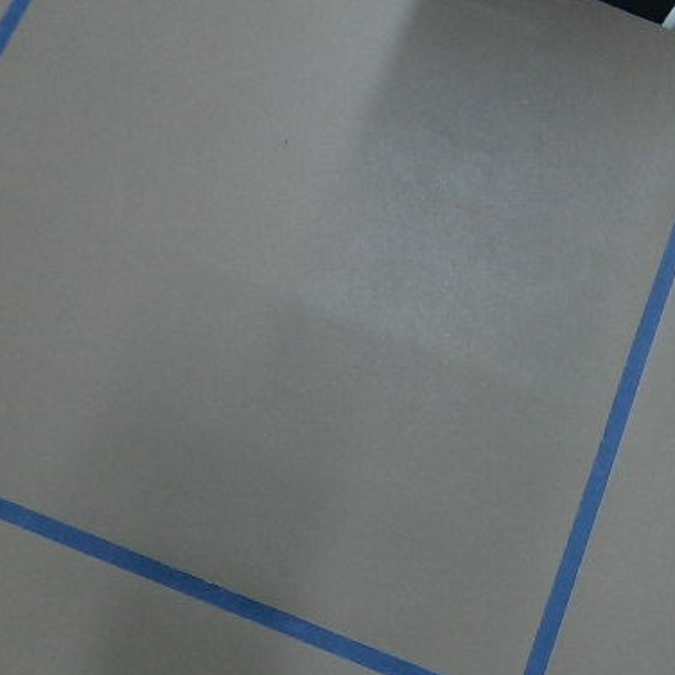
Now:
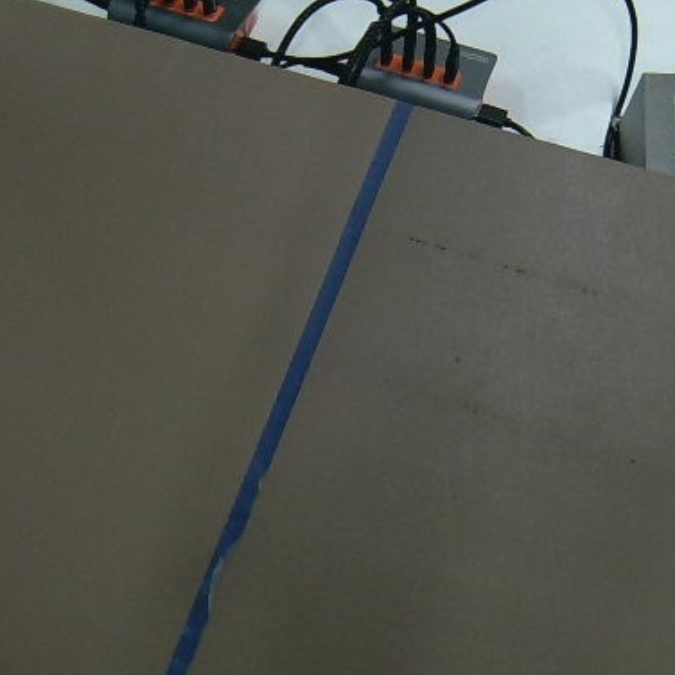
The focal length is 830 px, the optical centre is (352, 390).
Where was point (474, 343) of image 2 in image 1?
[160, 34]
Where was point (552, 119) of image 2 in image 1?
out of view
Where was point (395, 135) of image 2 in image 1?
out of view
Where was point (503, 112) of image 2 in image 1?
out of view
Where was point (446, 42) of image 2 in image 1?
out of view
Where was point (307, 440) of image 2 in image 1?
out of view
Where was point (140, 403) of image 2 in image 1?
out of view
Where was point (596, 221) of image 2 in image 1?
out of view
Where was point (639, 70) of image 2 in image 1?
out of view
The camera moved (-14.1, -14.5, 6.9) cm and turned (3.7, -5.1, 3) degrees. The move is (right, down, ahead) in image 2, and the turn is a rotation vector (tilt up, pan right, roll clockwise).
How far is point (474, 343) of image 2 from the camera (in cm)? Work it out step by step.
Match in image 1: (160, 34)
Lens distortion: small
Corrected for the turn = (160, 34) rotated by (-3.7, 5.1, -3) degrees = (224, 109)
Parallax in x = 224 - 474 = -250 px
Pixels from centre = 224 - 352 = -128 px
Depth = (focal length × move right - pixels from centre × move ahead) / parallax = (830 × (-14.1) - (-128) × 6.9) / (-250) = (-11703 - (-883.2)) / (-250) = -10819.8 / (-250) = 43.3 cm
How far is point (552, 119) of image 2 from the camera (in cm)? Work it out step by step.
Match in image 1: out of view, so can't triangulate
Depth by eye ≈ 57.3 cm
